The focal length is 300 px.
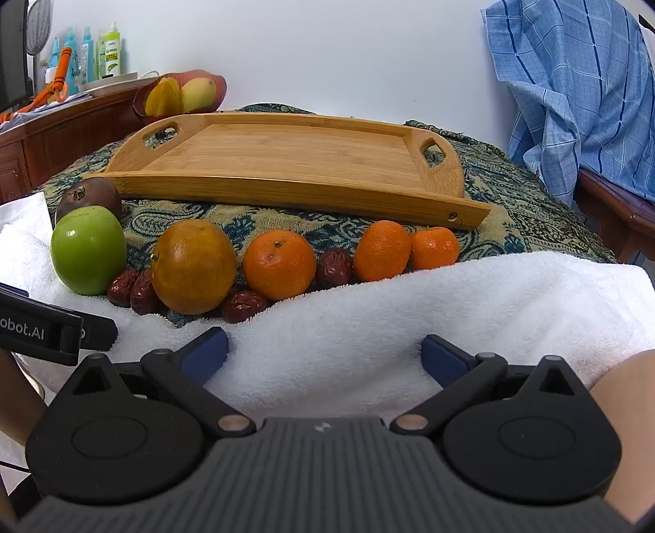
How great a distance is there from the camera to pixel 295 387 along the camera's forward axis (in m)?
0.126

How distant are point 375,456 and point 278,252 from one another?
0.126m

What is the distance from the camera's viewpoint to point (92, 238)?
0.148 meters

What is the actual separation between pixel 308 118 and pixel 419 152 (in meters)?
0.180

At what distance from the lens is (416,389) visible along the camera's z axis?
13.9 cm

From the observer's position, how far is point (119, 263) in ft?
0.549

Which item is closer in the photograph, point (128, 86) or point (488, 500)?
point (488, 500)

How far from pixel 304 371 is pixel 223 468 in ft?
0.291

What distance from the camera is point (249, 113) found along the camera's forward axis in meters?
0.429

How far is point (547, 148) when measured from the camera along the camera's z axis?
1.578ft

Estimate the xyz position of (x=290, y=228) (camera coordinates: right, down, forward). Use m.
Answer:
(-0.025, -0.025, 0.226)

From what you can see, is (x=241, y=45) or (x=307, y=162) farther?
(x=241, y=45)

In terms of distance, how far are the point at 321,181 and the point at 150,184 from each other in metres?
0.153

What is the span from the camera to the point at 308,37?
2.084ft

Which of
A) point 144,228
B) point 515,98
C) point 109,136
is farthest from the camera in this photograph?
point 515,98

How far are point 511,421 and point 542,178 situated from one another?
683 mm

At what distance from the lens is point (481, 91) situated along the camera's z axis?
2.146 ft

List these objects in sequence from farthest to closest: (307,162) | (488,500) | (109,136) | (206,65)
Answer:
(206,65)
(109,136)
(307,162)
(488,500)

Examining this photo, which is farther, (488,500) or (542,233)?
(542,233)

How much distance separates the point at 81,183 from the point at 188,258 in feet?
0.526

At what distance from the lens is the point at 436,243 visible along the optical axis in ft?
0.595

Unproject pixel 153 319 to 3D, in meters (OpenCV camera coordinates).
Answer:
(-0.098, 0.033, 0.153)

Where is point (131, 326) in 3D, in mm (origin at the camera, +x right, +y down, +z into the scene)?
(-111, 37, 148)
